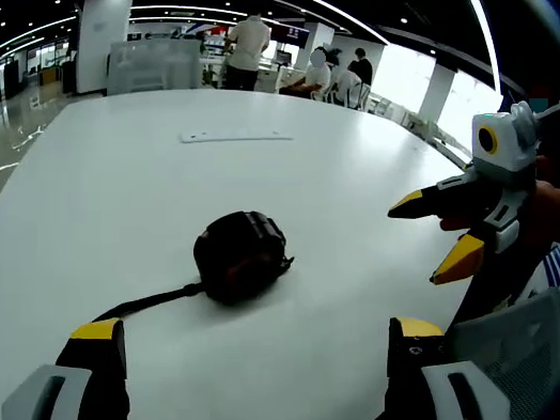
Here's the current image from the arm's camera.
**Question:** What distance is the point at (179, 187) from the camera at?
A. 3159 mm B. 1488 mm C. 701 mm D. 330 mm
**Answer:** D

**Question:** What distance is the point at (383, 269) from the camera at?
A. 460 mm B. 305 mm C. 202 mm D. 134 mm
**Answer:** B

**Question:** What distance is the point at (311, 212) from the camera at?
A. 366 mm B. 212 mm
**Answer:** A

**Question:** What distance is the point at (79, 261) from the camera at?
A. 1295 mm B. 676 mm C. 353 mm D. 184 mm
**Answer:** D

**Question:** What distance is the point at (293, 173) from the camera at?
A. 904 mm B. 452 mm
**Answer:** B

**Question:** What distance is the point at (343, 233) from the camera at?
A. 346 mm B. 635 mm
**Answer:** A

